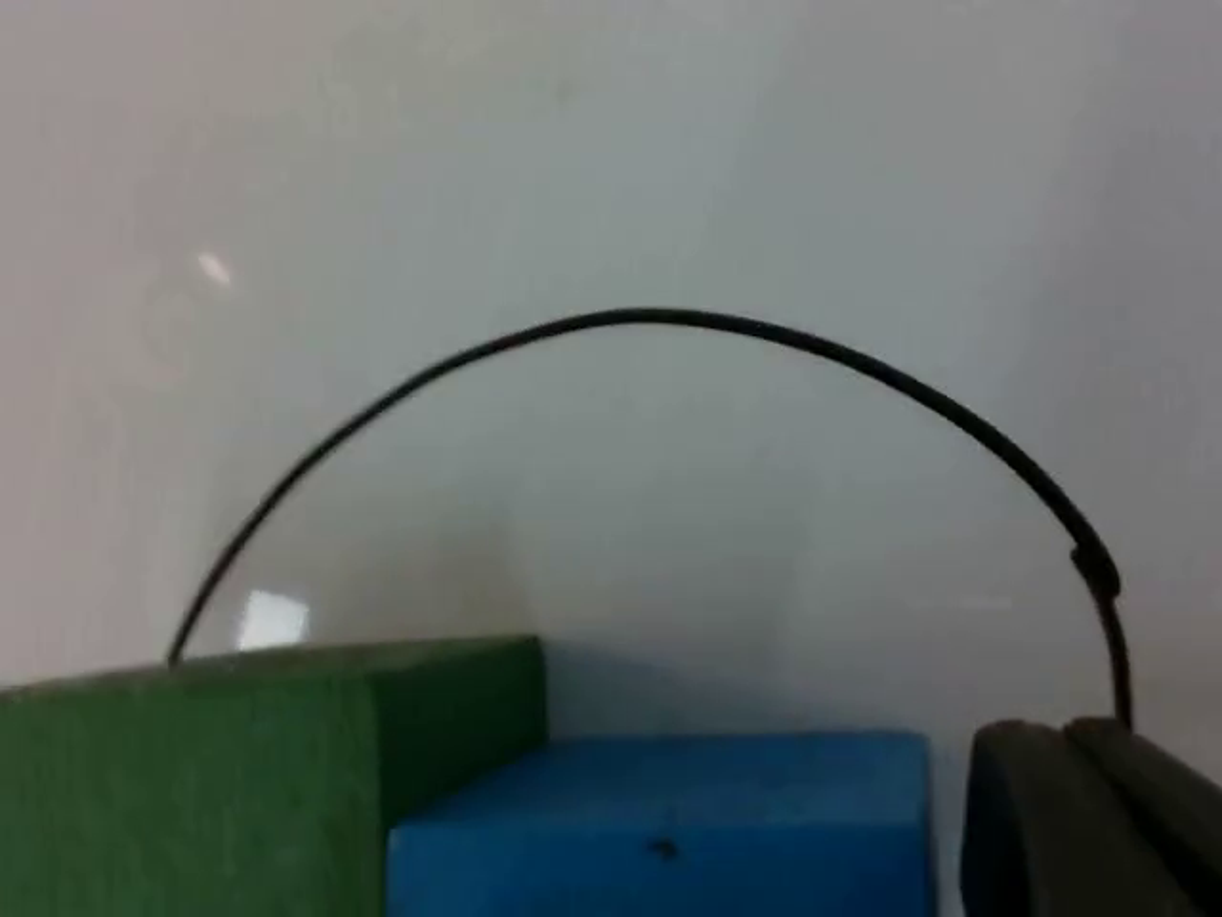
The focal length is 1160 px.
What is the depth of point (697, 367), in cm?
15.5
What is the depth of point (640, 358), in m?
0.157
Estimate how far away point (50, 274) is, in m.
0.184
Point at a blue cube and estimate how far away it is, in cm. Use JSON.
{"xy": [760, 826], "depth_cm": 10.1}
